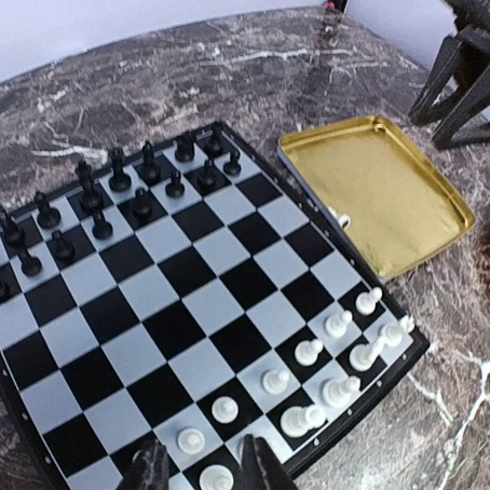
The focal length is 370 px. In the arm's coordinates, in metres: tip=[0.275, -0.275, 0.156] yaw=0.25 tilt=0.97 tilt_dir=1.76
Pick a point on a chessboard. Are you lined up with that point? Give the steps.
Chessboard: at (176, 299)
Spot straight below the gripper: (186, 459)
Gap right in the picture ≈ -0.007 m
Gap up in the picture ≈ 0.106 m
Picture right, in the arm's axes = (cos(yaw), sin(yaw)) = (cos(0.25), sin(0.25)) = (0.969, 0.247)
Picture up, in the arm's axes = (-sin(yaw), cos(yaw)) = (-0.247, 0.969)
Move = gap right · picture right + gap up · picture up = -0.007 · (0.969, 0.247) + 0.106 · (-0.247, 0.969) = (-0.033, 0.101) m
New position = tip + move = (0.275, -0.275) + (-0.033, 0.101) = (0.242, -0.174) m
Length of the move = √((-0.033)² + 0.101²) = 0.106 m
Lined up (within 0.02 m)? 0.106 ≥ 0.02, so no
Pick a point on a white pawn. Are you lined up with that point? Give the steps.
White pawn: at (337, 391)
Spot straight below the gripper: (186, 459)
Gap right in the picture ≈ 0.094 m
Gap up in the picture ≈ 0.037 m
Picture right, in the arm's axes = (cos(yaw), sin(yaw)) = (cos(0.25), sin(0.25)) = (0.969, 0.247)
Picture up, in the arm's axes = (-sin(yaw), cos(yaw)) = (-0.247, 0.969)
Move = gap right · picture right + gap up · picture up = 0.094 · (0.969, 0.247) + 0.037 · (-0.247, 0.969) = (0.082, 0.059) m
New position = tip + move = (0.275, -0.275) + (0.082, 0.059) = (0.357, -0.216) m
Length of the move = √(0.082² + 0.059²) = 0.101 m
Lined up (within 0.02 m)? 0.101 ≥ 0.02, so no
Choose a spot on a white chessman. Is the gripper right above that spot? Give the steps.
White chessman: at (365, 302)
Spot straight below the gripper: (186, 459)
Gap right in the picture ≈ 0.130 m
Gap up in the picture ≈ 0.102 m
Picture right, in the arm's axes = (cos(yaw), sin(yaw)) = (cos(0.25), sin(0.25)) = (0.969, 0.247)
Picture up, in the arm's axes = (-sin(yaw), cos(yaw)) = (-0.247, 0.969)
Move = gap right · picture right + gap up · picture up = 0.130 · (0.969, 0.247) + 0.102 · (-0.247, 0.969) = (0.101, 0.131) m
New position = tip + move = (0.275, -0.275) + (0.101, 0.131) = (0.376, -0.144) m
Length of the move = √(0.101² + 0.131²) = 0.165 m
Lined up (within 0.02 m)? 0.165 ≥ 0.02, so no
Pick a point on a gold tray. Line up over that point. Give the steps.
Gold tray: at (358, 164)
Spot straight below the gripper: (186, 459)
Gap right in the picture ≈ 0.178 m
Gap up in the picture ≈ 0.266 m
Picture right, in the arm's axes = (cos(yaw), sin(yaw)) = (cos(0.25), sin(0.25)) = (0.969, 0.247)
Picture up, in the arm's axes = (-sin(yaw), cos(yaw)) = (-0.247, 0.969)
Move = gap right · picture right + gap up · picture up = 0.178 · (0.969, 0.247) + 0.266 · (-0.247, 0.969) = (0.107, 0.302) m
New position = tip + move = (0.275, -0.275) + (0.107, 0.302) = (0.382, 0.027) m
Length of the move = √(0.107² + 0.302²) = 0.320 m
Lined up to begin with (within 0.02 m)? 0.320 ≥ 0.02, so no
